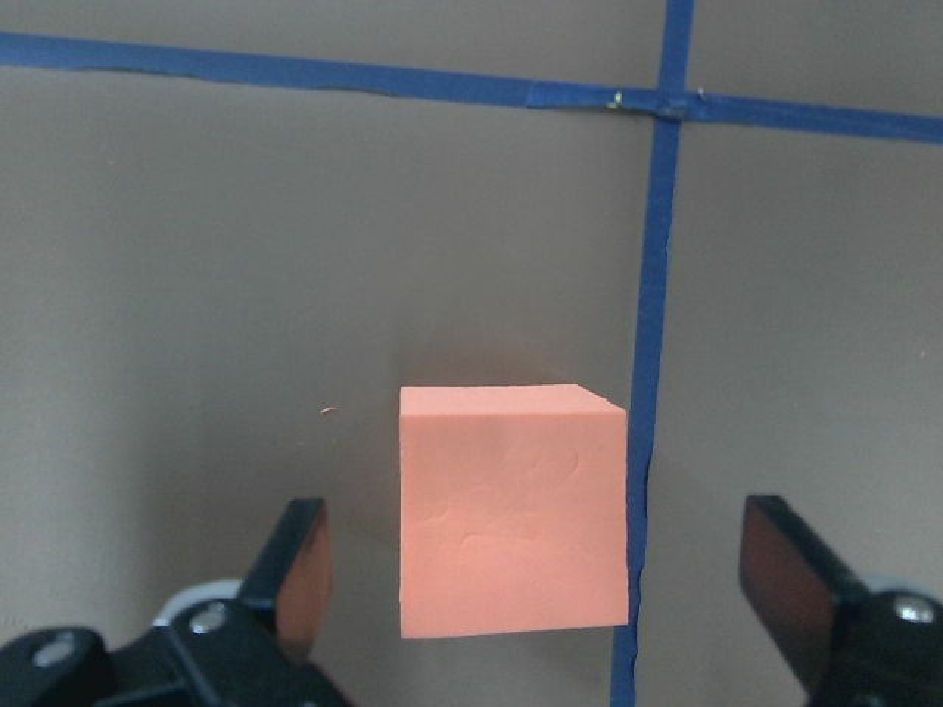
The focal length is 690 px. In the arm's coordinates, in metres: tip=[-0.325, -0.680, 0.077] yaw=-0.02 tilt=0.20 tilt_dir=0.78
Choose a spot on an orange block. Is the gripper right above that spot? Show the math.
Orange block: at (512, 472)
Going straight down, the gripper lands at: (516, 491)
Error right in the picture ≈ -0.001 m
Error up in the picture ≈ 0.006 m
Picture right, in the arm's axes = (cos(yaw), sin(yaw)) = (cos(-0.02), sin(-0.02)) = (1.000, -0.020)
Picture up, in the arm's axes = (-sin(yaw), cos(yaw)) = (0.020, 1.000)
Move = error right * picture right + error up * picture up = -0.001 * (1.000, -0.020) + 0.006 * (0.020, 1.000) = (-0.001, 0.006) m
New position = tip + move = (-0.325, -0.680) + (-0.001, 0.006) = (-0.326, -0.674) m
Distance to move = sqrt((-0.001)^2 + 0.006^2) = 0.006 m
Lined up (within 0.02 m)? 0.006 < 0.02, so yes
